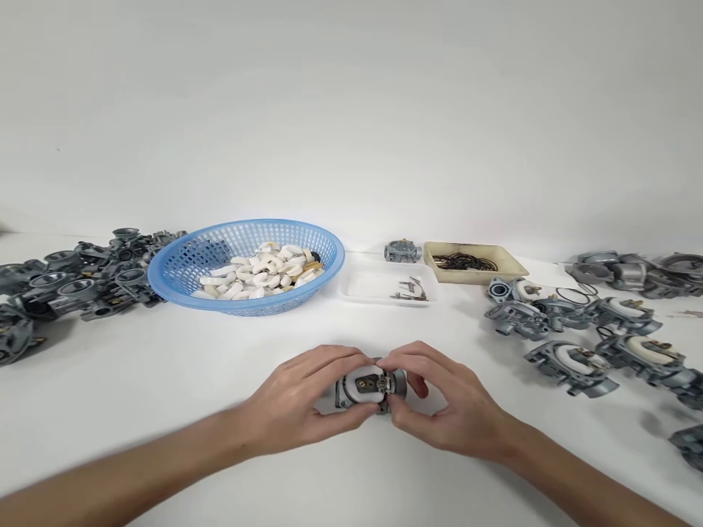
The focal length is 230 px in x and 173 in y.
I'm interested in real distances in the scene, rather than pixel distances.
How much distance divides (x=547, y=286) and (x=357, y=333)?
0.439 meters

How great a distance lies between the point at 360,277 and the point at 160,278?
1.033 feet

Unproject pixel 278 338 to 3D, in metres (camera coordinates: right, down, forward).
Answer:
(-0.105, 0.143, 0.327)

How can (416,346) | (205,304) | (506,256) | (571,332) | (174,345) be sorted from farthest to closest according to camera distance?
(506,256), (571,332), (174,345), (205,304), (416,346)

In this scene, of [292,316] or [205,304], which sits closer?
[205,304]

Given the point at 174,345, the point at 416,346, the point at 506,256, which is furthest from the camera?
the point at 506,256

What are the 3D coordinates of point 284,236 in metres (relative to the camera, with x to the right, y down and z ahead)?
(-0.141, -0.076, 0.476)

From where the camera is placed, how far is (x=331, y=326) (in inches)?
13.72

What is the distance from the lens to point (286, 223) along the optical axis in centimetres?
46.6

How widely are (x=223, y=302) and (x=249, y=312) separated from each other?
0.203 feet

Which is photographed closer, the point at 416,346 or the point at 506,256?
the point at 416,346

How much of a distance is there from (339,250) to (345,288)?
0.335 feet

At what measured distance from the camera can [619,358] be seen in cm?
32.0

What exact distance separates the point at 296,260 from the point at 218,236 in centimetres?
16.2

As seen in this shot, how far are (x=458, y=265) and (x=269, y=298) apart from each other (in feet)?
1.329

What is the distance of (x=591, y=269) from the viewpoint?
50.3cm

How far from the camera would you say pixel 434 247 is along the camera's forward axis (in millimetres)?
503

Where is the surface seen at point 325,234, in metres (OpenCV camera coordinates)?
(-0.048, -0.070, 0.417)

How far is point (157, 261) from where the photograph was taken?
317 mm

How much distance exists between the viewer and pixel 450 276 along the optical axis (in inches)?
16.80

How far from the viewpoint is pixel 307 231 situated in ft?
1.489

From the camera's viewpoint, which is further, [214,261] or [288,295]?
[214,261]

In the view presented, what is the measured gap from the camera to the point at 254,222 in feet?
1.505
